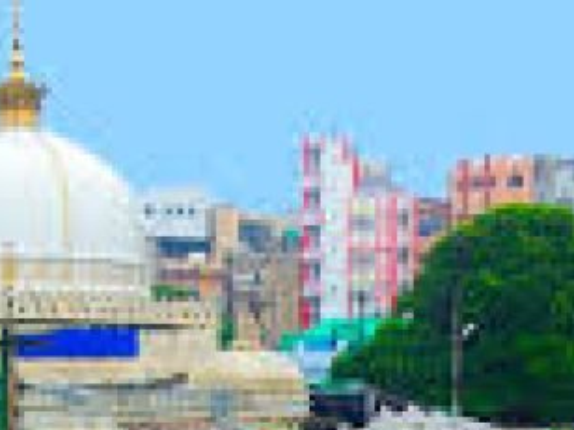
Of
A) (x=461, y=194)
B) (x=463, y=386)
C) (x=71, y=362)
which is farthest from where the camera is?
(x=461, y=194)

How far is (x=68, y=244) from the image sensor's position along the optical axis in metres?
39.7

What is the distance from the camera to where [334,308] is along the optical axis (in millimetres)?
76331

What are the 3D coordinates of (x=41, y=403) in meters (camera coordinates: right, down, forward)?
(-4.47, 3.44, 33.35)

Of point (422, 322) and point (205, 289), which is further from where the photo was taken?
point (205, 289)

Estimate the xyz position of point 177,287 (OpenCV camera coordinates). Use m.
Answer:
(-4.52, 3.02, 75.63)

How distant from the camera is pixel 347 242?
7639 centimetres

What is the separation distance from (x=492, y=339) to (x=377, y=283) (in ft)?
105

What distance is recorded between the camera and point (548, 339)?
4270 centimetres

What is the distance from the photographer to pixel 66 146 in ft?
138

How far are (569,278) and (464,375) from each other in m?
3.49

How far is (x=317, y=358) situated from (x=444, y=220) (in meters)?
17.1

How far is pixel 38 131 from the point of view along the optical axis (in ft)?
139

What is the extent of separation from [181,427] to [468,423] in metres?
5.55

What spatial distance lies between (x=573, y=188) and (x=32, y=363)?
41051 millimetres

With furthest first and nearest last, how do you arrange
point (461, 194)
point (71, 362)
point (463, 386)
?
point (461, 194)
point (463, 386)
point (71, 362)

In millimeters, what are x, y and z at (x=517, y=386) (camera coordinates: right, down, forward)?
(5491, 4092, 43156)

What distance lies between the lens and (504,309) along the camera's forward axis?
4386 cm

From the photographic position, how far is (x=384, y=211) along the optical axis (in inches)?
2976

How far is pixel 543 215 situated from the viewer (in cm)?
4614

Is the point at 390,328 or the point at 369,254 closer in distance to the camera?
the point at 390,328

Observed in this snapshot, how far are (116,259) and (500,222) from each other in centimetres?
1110

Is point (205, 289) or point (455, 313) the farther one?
point (205, 289)
